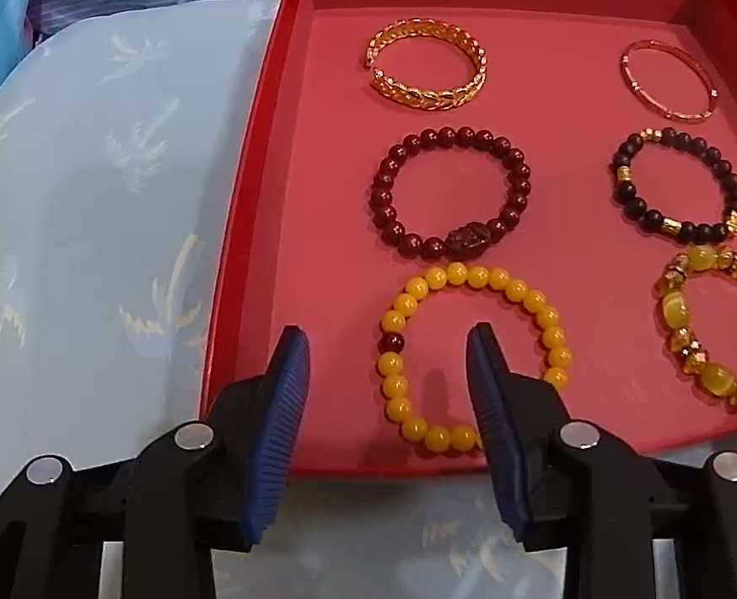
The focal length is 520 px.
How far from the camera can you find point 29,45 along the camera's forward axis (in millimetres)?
304

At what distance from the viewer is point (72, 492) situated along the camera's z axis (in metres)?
0.073

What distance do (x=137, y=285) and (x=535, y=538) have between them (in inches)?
6.31

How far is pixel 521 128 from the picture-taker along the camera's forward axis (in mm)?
206

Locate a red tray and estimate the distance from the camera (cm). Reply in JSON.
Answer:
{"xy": [250, 195], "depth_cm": 14.9}

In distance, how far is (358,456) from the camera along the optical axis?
151 millimetres

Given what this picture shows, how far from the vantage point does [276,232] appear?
181mm

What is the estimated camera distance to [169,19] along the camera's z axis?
10.13 inches

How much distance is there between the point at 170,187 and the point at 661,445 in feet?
0.678

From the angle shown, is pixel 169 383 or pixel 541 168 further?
pixel 541 168

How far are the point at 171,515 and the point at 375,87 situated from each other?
19.9cm

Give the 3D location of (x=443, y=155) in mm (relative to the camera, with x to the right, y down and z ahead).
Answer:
(30, -57, 201)

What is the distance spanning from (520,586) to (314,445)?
76 mm

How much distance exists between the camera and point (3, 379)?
6.42 inches

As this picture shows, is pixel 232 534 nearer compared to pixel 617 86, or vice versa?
pixel 232 534

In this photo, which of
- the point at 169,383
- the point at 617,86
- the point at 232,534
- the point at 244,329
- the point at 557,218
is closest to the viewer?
the point at 232,534

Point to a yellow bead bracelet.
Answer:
[393, 364]

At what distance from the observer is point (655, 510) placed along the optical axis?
69mm

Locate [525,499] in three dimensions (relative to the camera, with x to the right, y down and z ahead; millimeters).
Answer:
(24, 32, 74)
